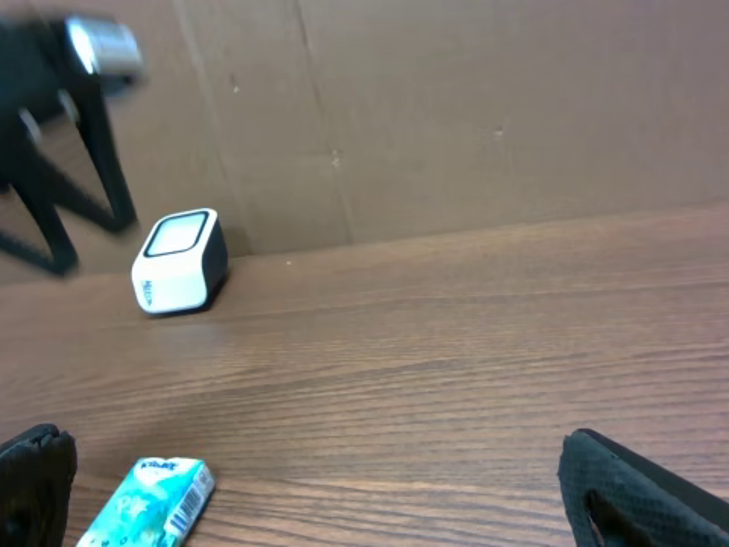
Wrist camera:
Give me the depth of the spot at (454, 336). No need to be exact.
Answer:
44 cm
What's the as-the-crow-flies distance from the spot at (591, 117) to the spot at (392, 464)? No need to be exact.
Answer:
44 cm
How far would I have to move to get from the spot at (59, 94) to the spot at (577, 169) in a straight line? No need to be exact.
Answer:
53 cm
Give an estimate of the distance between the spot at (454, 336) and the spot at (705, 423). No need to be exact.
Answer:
18 cm
